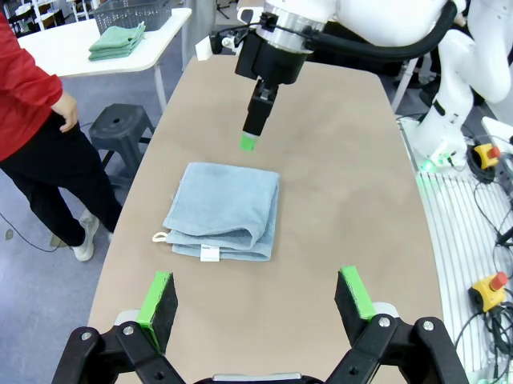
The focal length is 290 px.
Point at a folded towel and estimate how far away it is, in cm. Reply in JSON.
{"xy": [228, 210], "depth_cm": 52.0}
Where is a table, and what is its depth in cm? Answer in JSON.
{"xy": [361, 192], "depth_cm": 55.8}
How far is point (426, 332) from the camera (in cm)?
8.3
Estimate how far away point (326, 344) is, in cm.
39.4
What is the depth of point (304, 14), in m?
0.306
